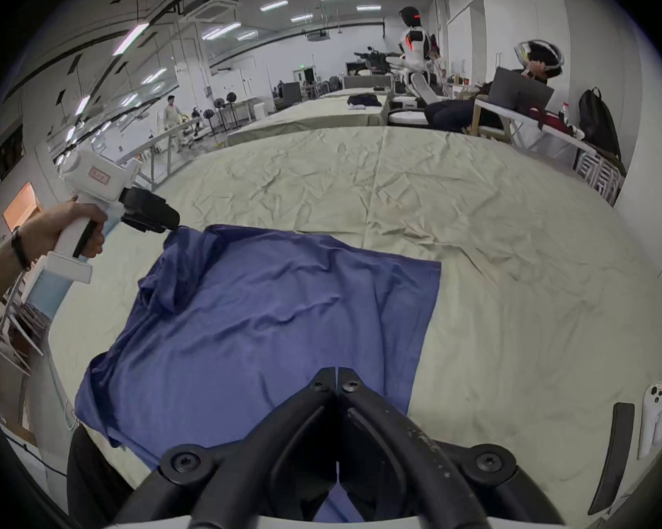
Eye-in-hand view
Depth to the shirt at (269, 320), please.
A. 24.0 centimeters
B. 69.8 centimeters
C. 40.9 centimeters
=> A. 24.0 centimeters
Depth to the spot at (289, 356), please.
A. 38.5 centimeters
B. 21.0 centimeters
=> B. 21.0 centimeters
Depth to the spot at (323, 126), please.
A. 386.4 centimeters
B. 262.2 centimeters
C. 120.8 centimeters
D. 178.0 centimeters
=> C. 120.8 centimeters
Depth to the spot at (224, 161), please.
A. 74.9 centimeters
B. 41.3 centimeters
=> A. 74.9 centimeters
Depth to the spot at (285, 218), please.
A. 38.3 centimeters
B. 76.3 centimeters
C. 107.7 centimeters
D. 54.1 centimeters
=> A. 38.3 centimeters
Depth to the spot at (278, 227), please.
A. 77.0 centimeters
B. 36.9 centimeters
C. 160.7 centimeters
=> B. 36.9 centimeters
